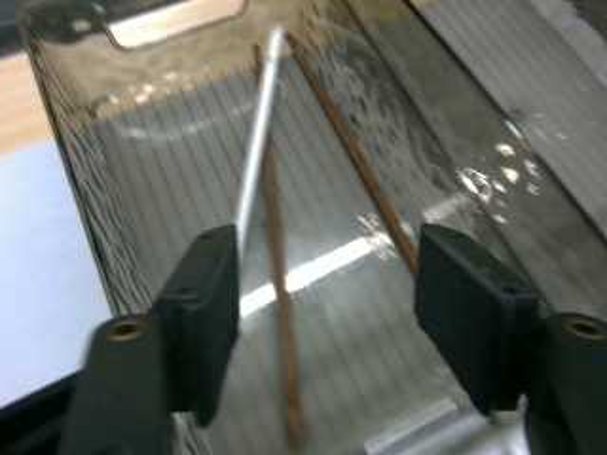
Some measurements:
If you stretched a string from the surface at (317, 336) straight to the white chopstick near (260, 133), how long would it be? Round it. Answer in a sentence.
The actual distance between the surface at (317, 336) and the white chopstick near (260, 133) is close to 13 cm.
Work out how far the white chopstick near (260, 133) is from the camera's viewpoint. Round it. Answer in a sentence.
Judging by eye, the white chopstick near (260, 133) is 26 cm from the camera.
I'd like the distance from the camera to the surface at (317, 336). Round it. Answer in a sentence.
The camera is separated from the surface at (317, 336) by 22 cm.
